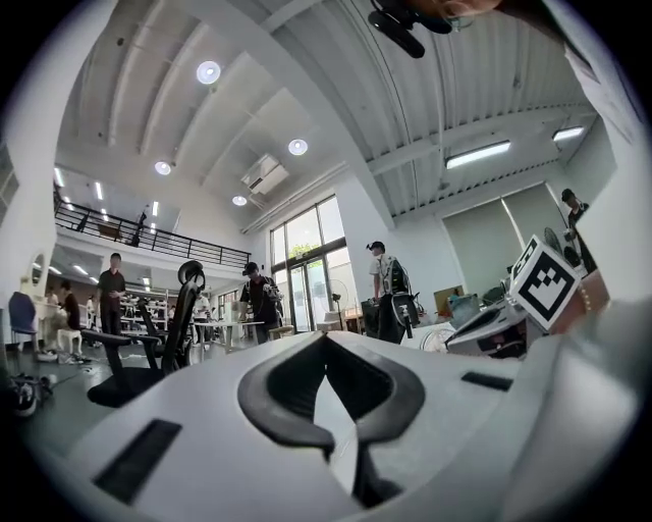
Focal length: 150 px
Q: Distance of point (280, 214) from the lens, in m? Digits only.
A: 6.43
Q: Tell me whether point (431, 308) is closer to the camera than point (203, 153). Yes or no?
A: yes
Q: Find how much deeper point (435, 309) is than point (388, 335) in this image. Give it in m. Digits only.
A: 0.74
